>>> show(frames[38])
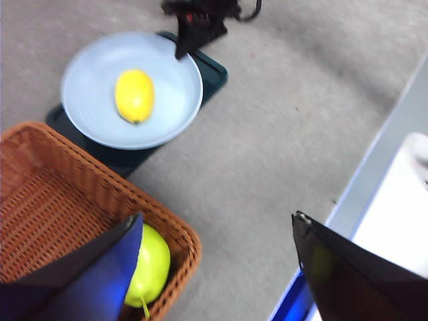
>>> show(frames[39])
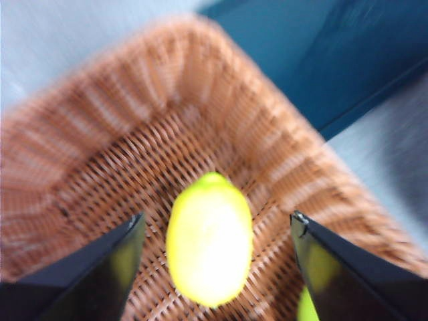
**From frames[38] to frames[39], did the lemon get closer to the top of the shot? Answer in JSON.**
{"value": "no"}

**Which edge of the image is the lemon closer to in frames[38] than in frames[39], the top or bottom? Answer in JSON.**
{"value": "top"}

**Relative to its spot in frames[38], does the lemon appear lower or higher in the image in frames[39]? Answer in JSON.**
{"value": "lower"}

